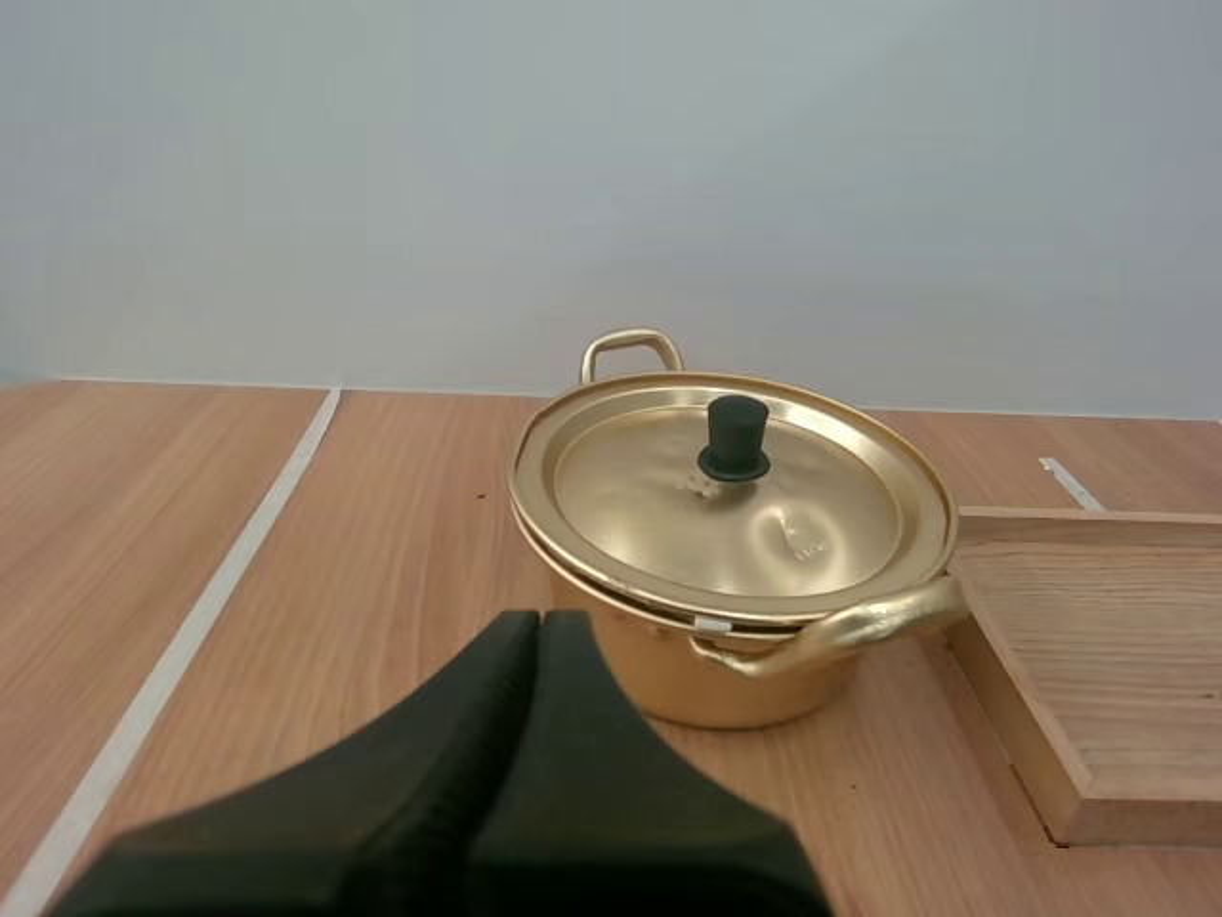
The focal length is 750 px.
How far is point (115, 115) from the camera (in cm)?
38.9
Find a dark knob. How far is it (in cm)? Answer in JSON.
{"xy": [732, 457], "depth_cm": 27.6}
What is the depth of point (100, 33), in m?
0.369
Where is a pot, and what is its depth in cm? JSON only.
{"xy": [745, 533], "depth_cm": 25.5}
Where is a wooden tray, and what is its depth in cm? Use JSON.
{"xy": [1089, 648], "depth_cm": 30.8}
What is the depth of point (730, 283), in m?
0.456
